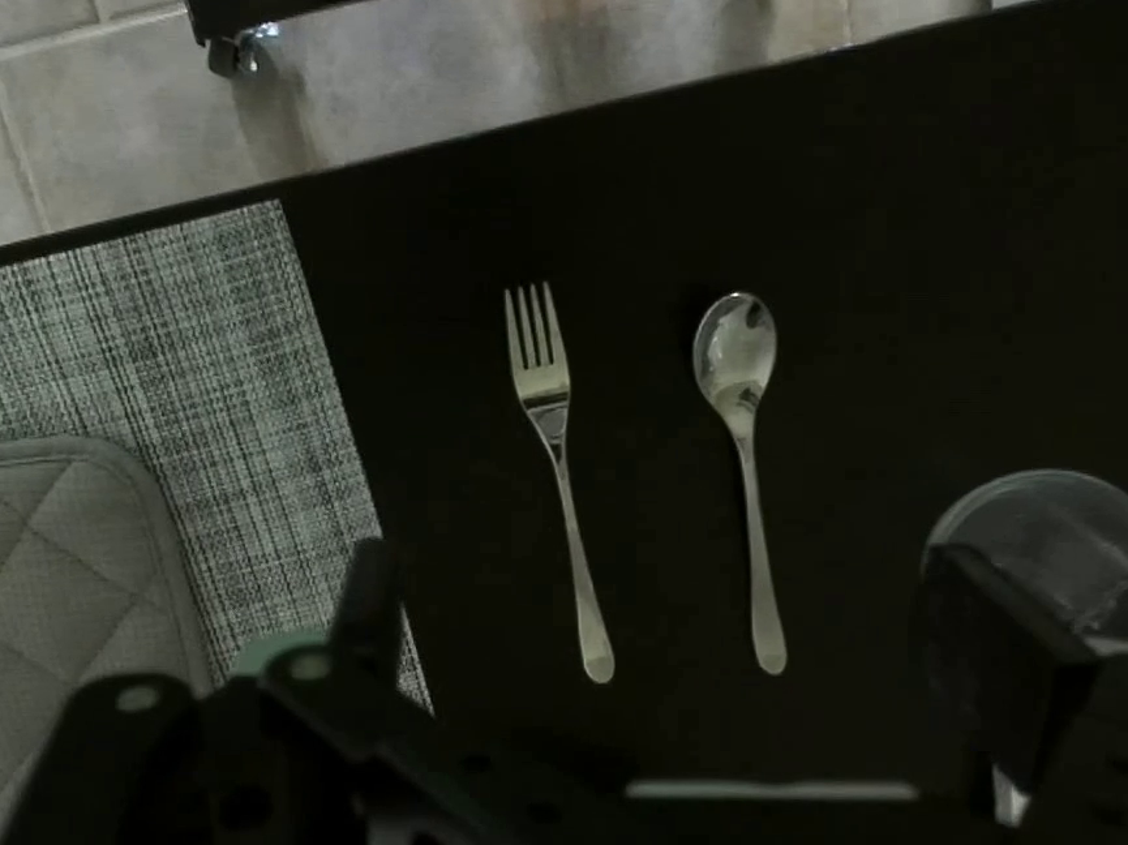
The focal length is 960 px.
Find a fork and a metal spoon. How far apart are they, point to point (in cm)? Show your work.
Fork: at (530, 317), depth ≈ 38.1 cm
Metal spoon: at (738, 330), depth ≈ 37.1 cm
Gap across the image ≈ 8.1 cm
Depth gap = 38.1 - 37.1 = 1.0 cm
Distance = √(gap across the image² + depth gap²) = √(8.1² + 1.0²) = 8.2 cm
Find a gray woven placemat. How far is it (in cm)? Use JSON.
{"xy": [136, 343], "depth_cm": 37.7}
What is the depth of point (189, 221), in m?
0.363
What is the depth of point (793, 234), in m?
0.375
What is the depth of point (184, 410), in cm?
38.7
